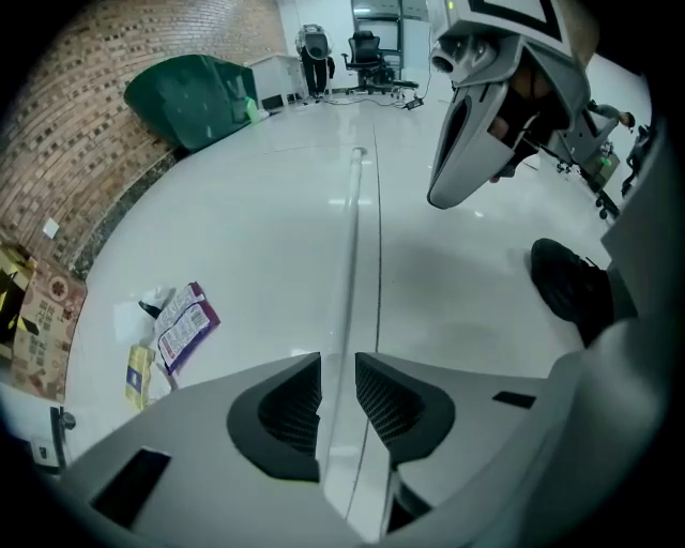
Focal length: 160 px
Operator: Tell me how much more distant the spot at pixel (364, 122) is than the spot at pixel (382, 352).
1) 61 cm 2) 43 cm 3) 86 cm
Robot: 2) 43 cm
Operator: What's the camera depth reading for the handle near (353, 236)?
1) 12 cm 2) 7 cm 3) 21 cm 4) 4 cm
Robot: 3) 21 cm
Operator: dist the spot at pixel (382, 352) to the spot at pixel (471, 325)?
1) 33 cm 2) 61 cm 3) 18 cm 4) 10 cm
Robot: 4) 10 cm
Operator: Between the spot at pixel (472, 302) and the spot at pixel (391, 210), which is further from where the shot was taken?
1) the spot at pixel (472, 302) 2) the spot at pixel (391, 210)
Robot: 2) the spot at pixel (391, 210)
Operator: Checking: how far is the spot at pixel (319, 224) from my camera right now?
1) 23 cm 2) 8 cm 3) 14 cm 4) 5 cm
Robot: 1) 23 cm
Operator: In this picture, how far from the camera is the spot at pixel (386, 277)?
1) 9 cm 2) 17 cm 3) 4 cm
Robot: 2) 17 cm
